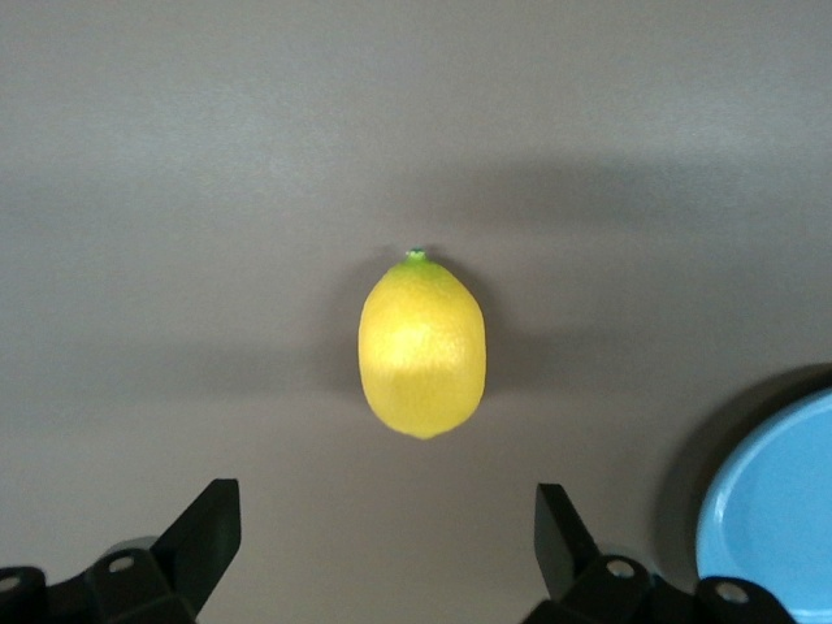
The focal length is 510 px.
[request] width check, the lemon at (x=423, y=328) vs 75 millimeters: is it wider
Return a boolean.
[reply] False
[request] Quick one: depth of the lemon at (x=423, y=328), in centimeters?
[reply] 22.0 centimeters
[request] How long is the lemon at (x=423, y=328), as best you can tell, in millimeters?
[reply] 90 millimeters
